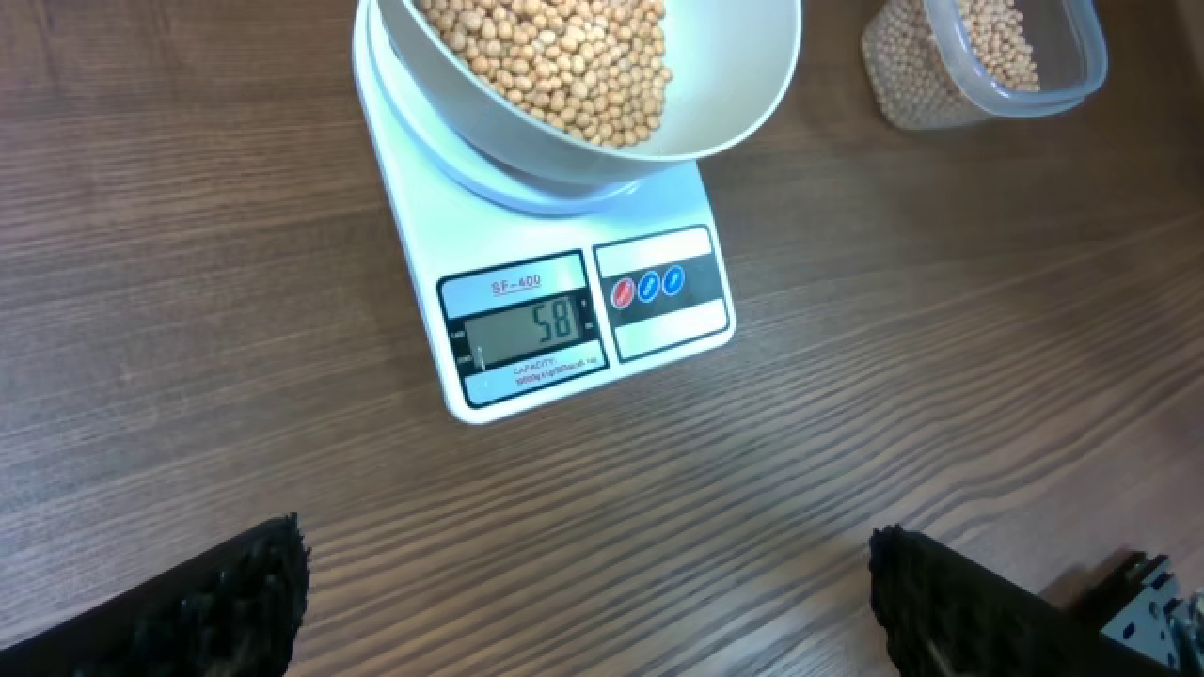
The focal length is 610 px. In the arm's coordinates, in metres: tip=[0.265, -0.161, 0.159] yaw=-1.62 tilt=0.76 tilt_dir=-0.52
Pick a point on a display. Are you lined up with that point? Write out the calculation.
Display: at (523, 330)
Where the gripper would land if it went straight down: (432, 498)
Error right in the image ≈ 0.032 m
Error up in the image ≈ 0.071 m
Image right, in the arm's axes = (cos(yaw), sin(yaw)) = (cos(-1.62), sin(-1.62)) = (-0.049, -0.999)
Image up, in the arm's axes = (-sin(yaw), cos(yaw)) = (0.999, -0.049)
Move = error right × image right + error up × image up = 0.032 × (-0.049, -0.999) + 0.071 × (0.999, -0.049) = (0.069, -0.035) m
New position = tip + move = (0.265, -0.161) + (0.069, -0.035) = (0.334, -0.196) m
Distance to move = √(0.069² + (-0.035)²) = 0.077 m
Lined up (within 0.02 m)? 0.077 ≥ 0.02, so no
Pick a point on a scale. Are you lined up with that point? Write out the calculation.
Scale: at (570, 275)
Where the gripper would land if it went straight down: (432, 498)
Error right in the image ≈ 0.050 m
Error up in the image ≈ 0.097 m
Image right, in the arm's axes = (cos(yaw), sin(yaw)) = (cos(-1.62), sin(-1.62)) = (-0.049, -0.999)
Image up, in the arm's axes = (-sin(yaw), cos(yaw)) = (0.999, -0.049)
Move = error right × image right + error up × image up = 0.050 × (-0.049, -0.999) + 0.097 × (0.999, -0.049) = (0.094, -0.055) m
New position = tip + move = (0.265, -0.161) + (0.094, -0.055) = (0.359, -0.216) m
Distance to move = √(0.094² + (-0.055)²) = 0.109 m
Lined up (within 0.02 m)? 0.109 ≥ 0.02, so no
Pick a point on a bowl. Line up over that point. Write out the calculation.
Bowl: at (734, 40)
Where the gripper would land if it went straight down: (432, 498)
Error right in the image ≈ 0.104 m
Error up in the image ≈ 0.194 m
Image right, in the arm's axes = (cos(yaw), sin(yaw)) = (cos(-1.62), sin(-1.62)) = (-0.049, -0.999)
Image up, in the arm's axes = (-sin(yaw), cos(yaw)) = (0.999, -0.049)
Move = error right × image right + error up × image up = 0.104 × (-0.049, -0.999) + 0.194 × (0.999, -0.049) = (0.189, -0.113) m
New position = tip + move = (0.265, -0.161) + (0.189, -0.113) = (0.454, -0.274) m
Distance to move = √(0.189² + (-0.113)²) = 0.220 m
Lined up before moving (within 0.02 m)? 0.220 ≥ 0.02, so no
